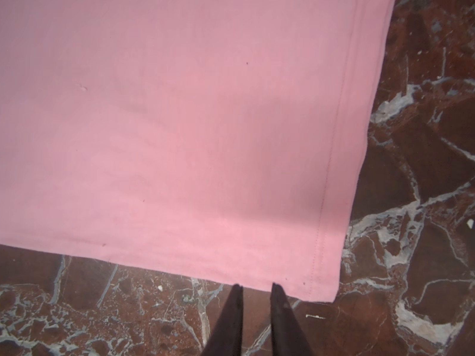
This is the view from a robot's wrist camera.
Along the approach direction, how far is the pink cloth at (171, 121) past the fingertips? Round it. 4 inches
Gripper needs to go left or right to reach the pink cloth? left
